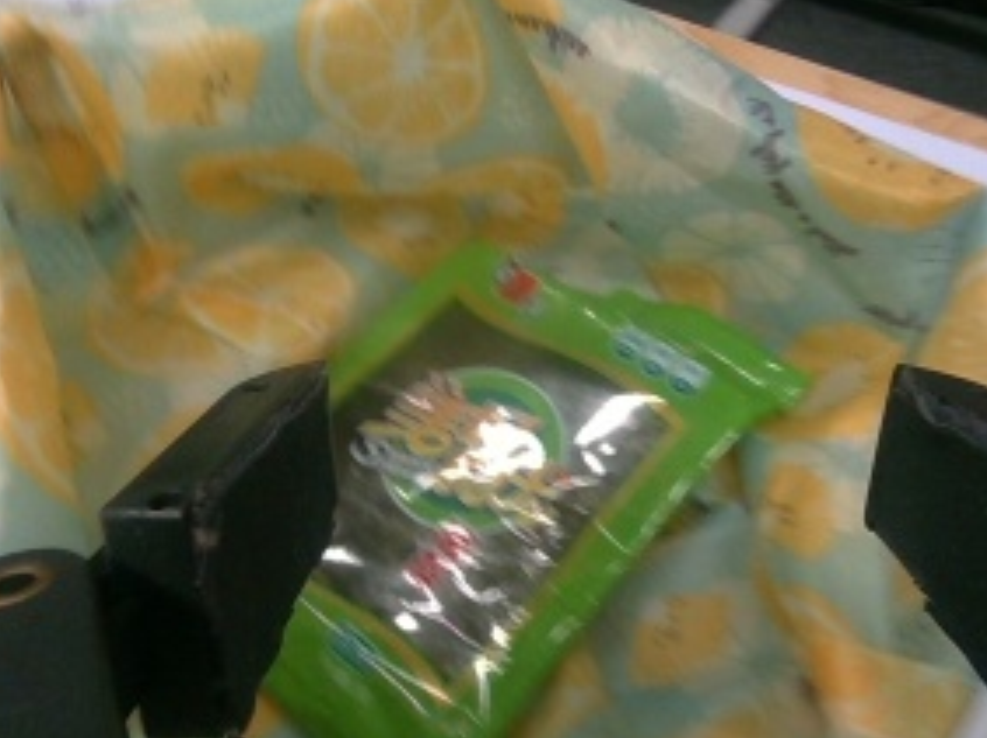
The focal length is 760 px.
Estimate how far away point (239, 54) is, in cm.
16.9
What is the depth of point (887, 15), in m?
1.60
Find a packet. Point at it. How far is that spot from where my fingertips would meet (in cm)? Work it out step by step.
Where the fingertips would meet: pixel (587, 421), depth: about 11.2 cm
Packet: pixel (523, 484), depth: about 20.0 cm
Ahead = object depth - fingertip depth = 20.0 - 11.2 = 8.8 cm
Right of the fingertips: about -1.0 cm
Down from the fingertips: about 2.2 cm
Total distance = sqrt(ahead^2 + right^2 + down^2) = sqrt(8.8^2 + (-1.0)^2 + 2.2^2) = 9.1 cm
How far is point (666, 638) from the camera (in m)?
0.18
